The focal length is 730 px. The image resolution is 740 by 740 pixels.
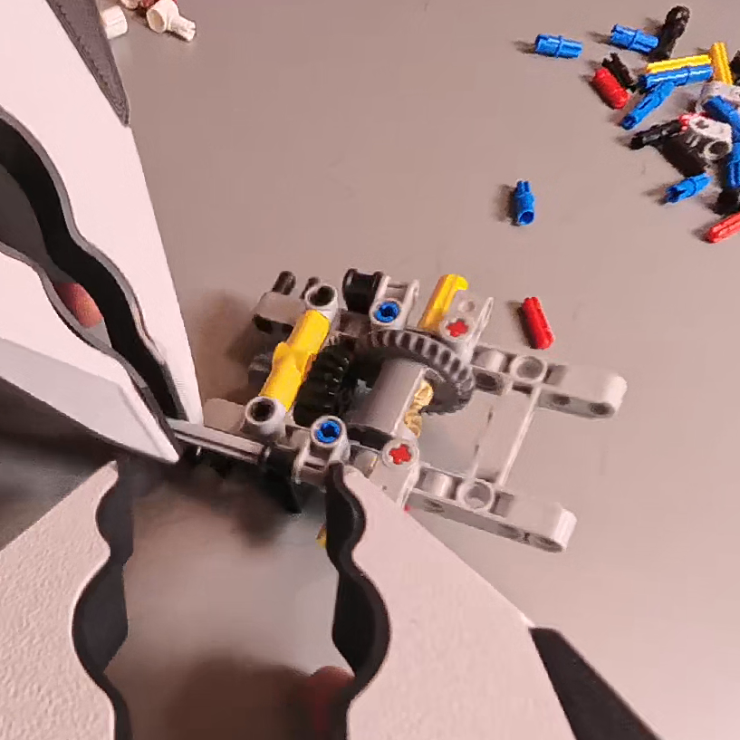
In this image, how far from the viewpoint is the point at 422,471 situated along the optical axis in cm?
16.0

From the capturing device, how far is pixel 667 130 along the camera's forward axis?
27.5 centimetres

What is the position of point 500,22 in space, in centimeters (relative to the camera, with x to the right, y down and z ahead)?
(4.0, -11.6, 30.4)

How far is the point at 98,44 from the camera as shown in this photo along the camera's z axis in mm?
154

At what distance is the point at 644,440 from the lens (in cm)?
20.6

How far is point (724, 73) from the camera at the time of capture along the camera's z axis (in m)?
0.298

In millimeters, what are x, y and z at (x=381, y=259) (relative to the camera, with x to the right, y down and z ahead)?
(1, -29, 227)

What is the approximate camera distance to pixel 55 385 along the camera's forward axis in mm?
140

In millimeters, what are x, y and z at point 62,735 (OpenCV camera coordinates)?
(-32, 38, 66)

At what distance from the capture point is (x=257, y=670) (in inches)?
5.82

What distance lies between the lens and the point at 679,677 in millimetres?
167

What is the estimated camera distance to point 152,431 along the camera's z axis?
154 mm
